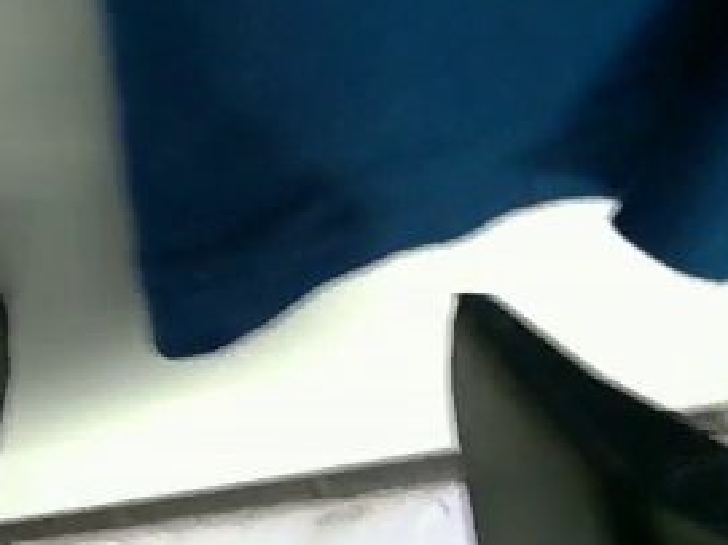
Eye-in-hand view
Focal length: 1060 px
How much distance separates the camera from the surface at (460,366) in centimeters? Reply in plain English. The camera depth at the surface at (460,366) is 13.9 cm.
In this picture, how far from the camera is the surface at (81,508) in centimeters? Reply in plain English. Along the camera's viewing axis, the surface at (81,508) is 20.4 cm out.
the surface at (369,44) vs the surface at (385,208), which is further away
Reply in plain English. Given the surface at (369,44) and the surface at (385,208), the farther one from the lens is the surface at (385,208).
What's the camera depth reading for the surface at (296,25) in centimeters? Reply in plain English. The distance from the camera to the surface at (296,25) is 12.5 cm.
